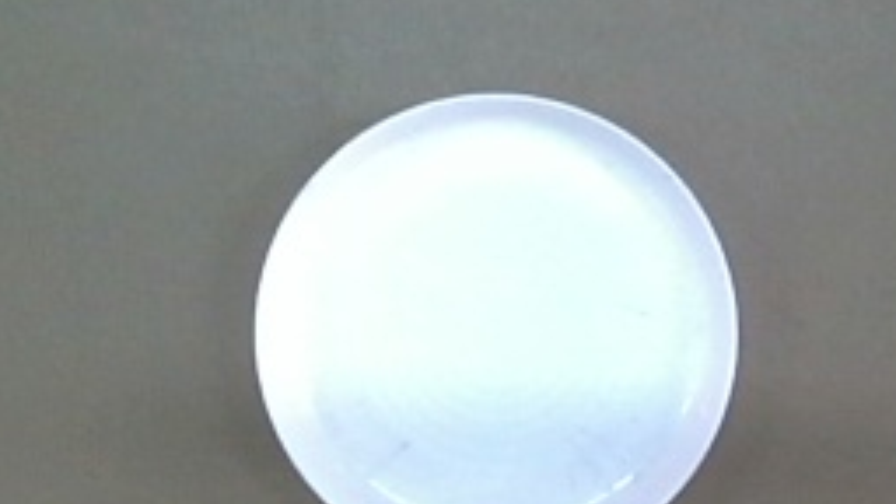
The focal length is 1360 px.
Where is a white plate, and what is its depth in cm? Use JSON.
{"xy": [498, 299], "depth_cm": 53.4}
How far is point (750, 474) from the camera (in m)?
0.552
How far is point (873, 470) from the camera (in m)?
0.553
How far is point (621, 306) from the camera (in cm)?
53.5
